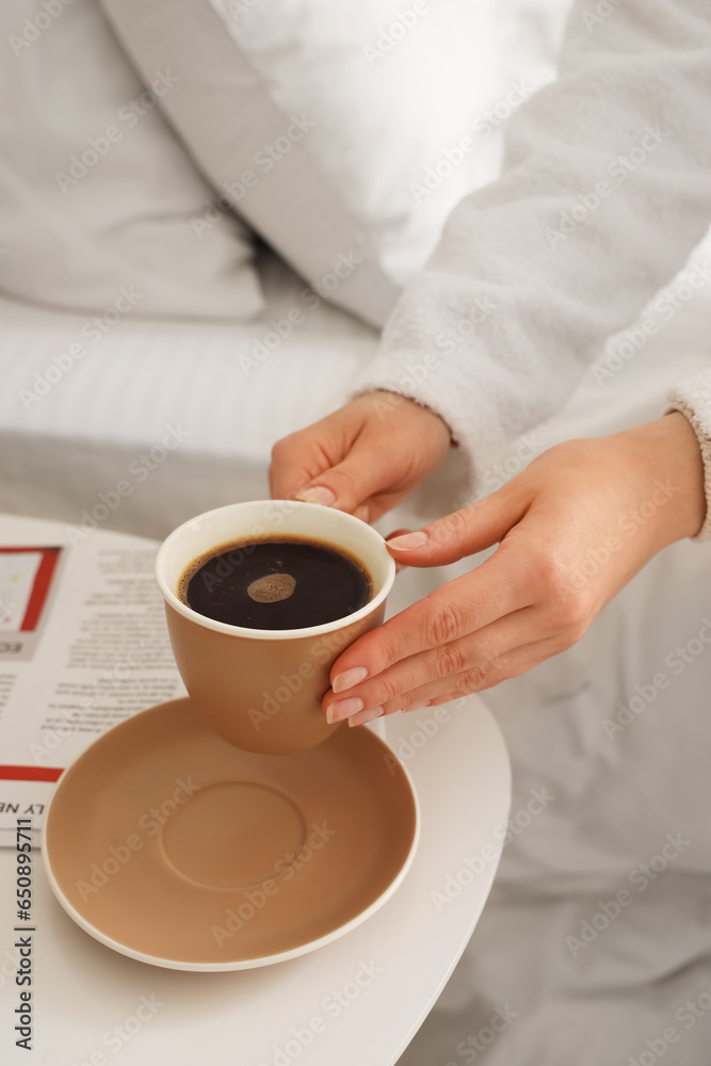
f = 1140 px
> Looking at the beige saucer, how wide is it (centimeters)? Number only.
14.1
> Wider than 15 cm? I mean the beige coffee cup. Return a boolean.
false
